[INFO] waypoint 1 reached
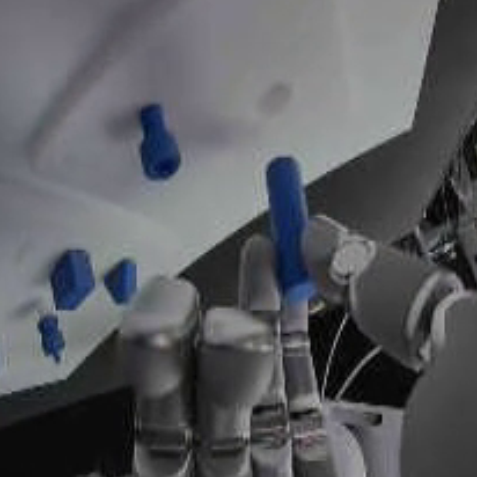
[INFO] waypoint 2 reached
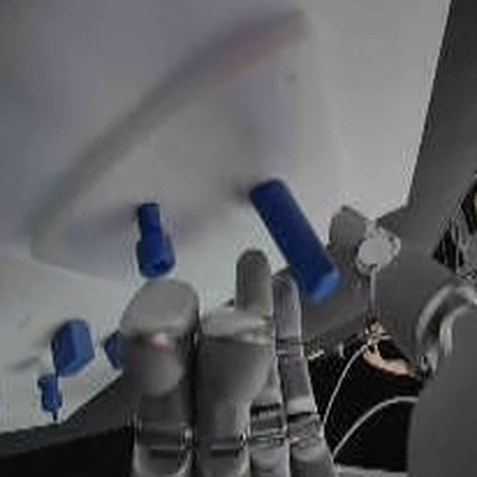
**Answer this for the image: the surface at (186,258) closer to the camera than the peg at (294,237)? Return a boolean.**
False

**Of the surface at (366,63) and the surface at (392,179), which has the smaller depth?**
Checking the surface at (366,63) against the surface at (392,179), the one with less depth is the surface at (366,63).

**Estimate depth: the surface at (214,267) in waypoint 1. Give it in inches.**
The estimated depth of the surface at (214,267) in waypoint 1 from the camera is 11.6 inches.

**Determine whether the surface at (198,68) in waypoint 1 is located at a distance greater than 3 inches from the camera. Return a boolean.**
True

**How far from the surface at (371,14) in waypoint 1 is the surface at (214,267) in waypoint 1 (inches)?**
The 3D distance between the surface at (214,267) in waypoint 1 and the surface at (371,14) in waypoint 1 comes to 8.5 inches.

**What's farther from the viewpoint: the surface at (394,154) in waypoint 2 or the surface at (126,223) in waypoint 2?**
Of the surface at (394,154) in waypoint 2 and the surface at (126,223) in waypoint 2, the one farther from the camera is the surface at (394,154) in waypoint 2.

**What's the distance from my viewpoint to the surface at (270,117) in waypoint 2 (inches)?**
The z-distance from the camera to the surface at (270,117) in waypoint 2 is 4.4 inches.

